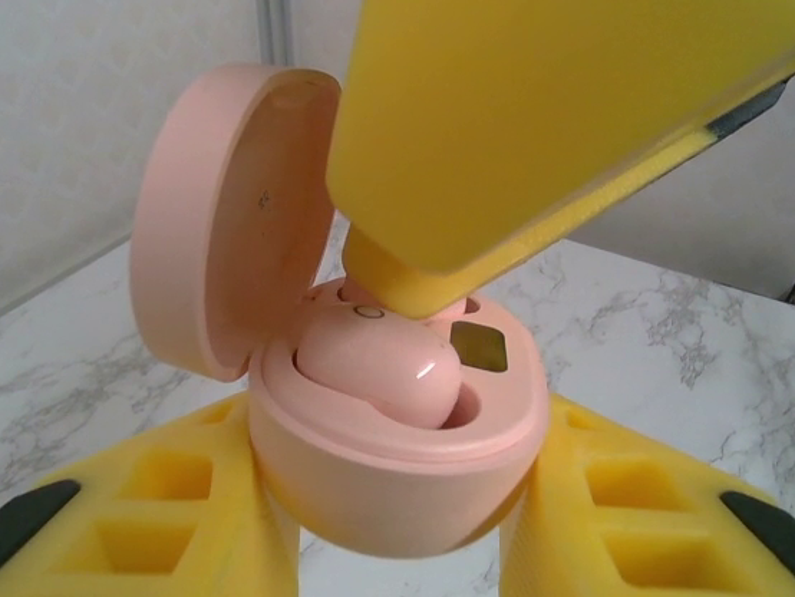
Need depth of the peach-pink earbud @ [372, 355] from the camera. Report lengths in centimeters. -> 6.4 cm, roughly.
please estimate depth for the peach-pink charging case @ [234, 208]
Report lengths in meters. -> About 0.077 m from the camera.
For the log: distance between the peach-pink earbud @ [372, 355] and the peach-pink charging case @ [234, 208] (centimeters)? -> 3.0 cm or so.
